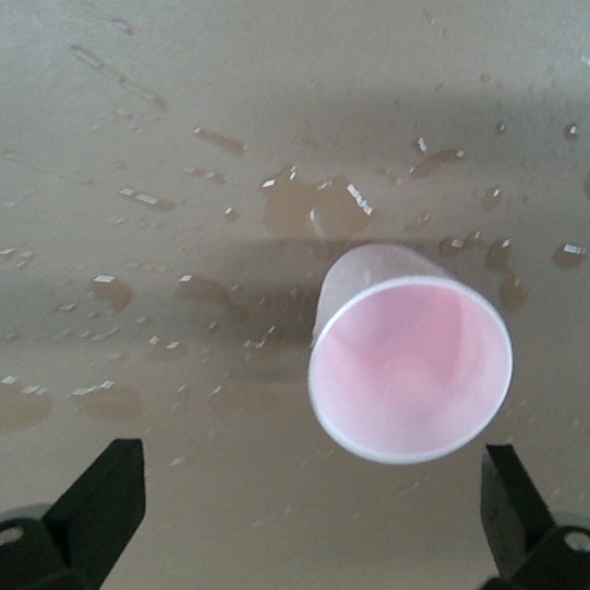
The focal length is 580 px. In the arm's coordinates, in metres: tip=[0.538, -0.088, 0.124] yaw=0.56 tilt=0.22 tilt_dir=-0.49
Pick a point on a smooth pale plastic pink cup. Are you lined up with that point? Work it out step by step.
Smooth pale plastic pink cup: pixel (380, 317)
Where the gripper would land: (305, 380)
Error right in the image ≈ 0.040 m
Error up in the image ≈ -0.005 m, ignoring height (the point only appears above the landing spot because of the viewpoint)
Image right, in the arm's axes = (cos(yaw), sin(yaw)) = (cos(0.56), sin(0.56)) = (0.847, 0.531)
Image up, in the arm's axes = (-sin(yaw), cos(yaw)) = (-0.531, 0.847)
Move = error right × image right + error up × image up = 0.040 × (0.847, 0.531) + (-0.005) × (-0.531, 0.847) = (0.037, 0.017) m
Goal = tip + move = (0.538, -0.088) + (0.037, 0.017) = (0.575, -0.071) m
Length of the move = √(0.037² + 0.017²) = 0.041 m
Lined up (within 0.02 m)? 0.041 ≥ 0.02, so no
